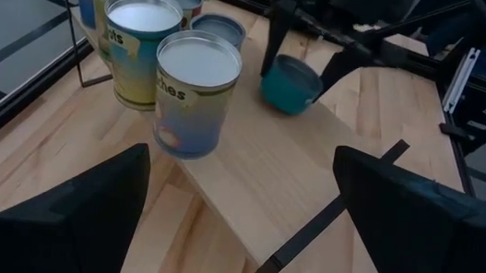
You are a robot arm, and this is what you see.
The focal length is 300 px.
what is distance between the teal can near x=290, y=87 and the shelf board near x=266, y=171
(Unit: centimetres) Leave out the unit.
9.6
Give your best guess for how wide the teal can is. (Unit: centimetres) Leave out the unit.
5.9
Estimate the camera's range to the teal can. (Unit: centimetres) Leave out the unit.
32.6
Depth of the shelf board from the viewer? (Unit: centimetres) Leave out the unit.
29.6
